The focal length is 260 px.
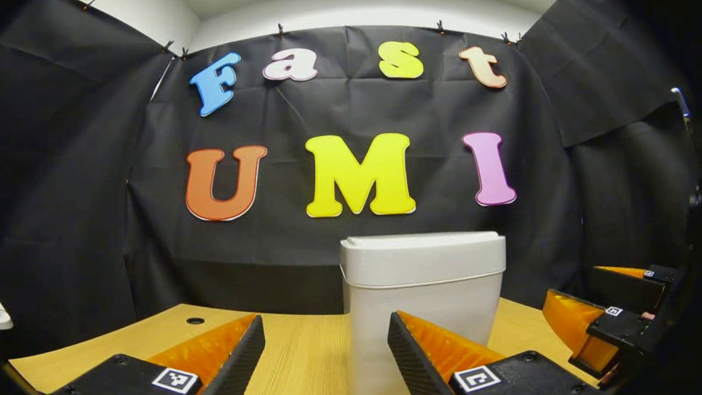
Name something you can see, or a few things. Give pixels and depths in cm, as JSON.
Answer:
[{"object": "white garbage bin", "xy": [423, 285], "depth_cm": 22.5}]

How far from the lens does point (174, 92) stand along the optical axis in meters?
0.820

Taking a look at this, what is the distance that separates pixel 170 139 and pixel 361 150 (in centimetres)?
71.4

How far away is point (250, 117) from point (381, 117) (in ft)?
1.530

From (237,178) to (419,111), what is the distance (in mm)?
685

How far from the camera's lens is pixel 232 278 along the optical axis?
2.304 ft

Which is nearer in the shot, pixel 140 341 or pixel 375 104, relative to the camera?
pixel 140 341

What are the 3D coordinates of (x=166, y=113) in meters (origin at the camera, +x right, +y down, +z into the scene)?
(-0.720, -0.396, 0.785)

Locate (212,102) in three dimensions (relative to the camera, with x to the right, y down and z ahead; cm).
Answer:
(-53.3, -43.4, 85.1)

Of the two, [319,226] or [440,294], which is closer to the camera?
[440,294]

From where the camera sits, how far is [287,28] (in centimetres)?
93.6

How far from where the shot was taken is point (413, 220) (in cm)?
77.2

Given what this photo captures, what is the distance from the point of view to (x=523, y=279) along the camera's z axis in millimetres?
714

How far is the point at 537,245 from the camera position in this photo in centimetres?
71.7

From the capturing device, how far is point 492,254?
0.237 metres

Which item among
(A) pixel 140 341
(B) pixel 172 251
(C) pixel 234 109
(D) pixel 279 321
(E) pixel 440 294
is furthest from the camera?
(C) pixel 234 109

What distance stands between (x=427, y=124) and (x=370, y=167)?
0.906 feet

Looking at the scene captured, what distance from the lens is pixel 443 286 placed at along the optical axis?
227 millimetres
